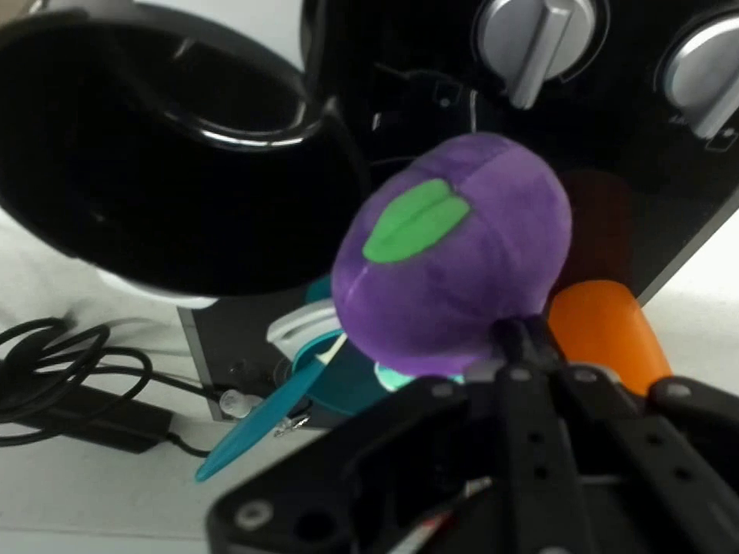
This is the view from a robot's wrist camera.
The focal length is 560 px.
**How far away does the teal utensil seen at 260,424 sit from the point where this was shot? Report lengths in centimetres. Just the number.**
25.9

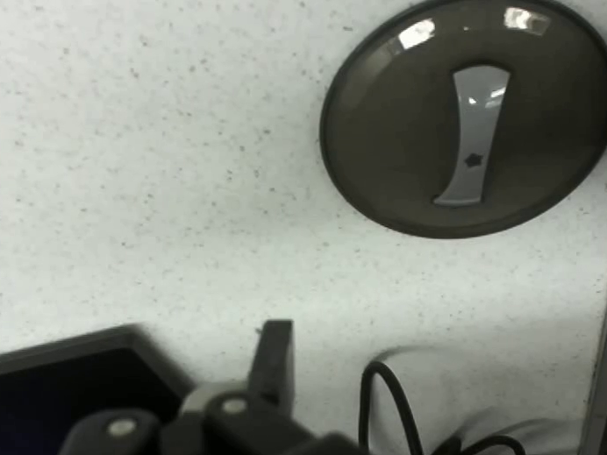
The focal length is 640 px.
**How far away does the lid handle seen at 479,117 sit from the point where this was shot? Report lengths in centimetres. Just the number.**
22.8

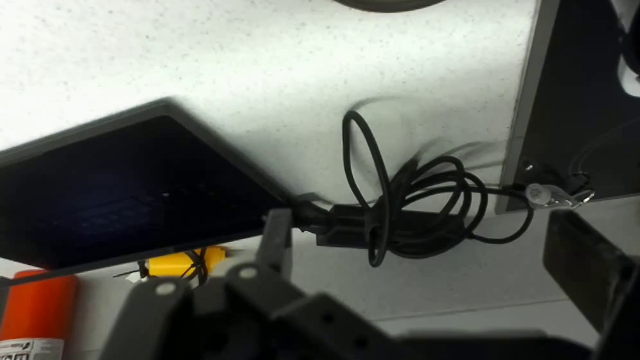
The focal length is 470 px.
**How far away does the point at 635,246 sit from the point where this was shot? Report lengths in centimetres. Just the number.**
56.5

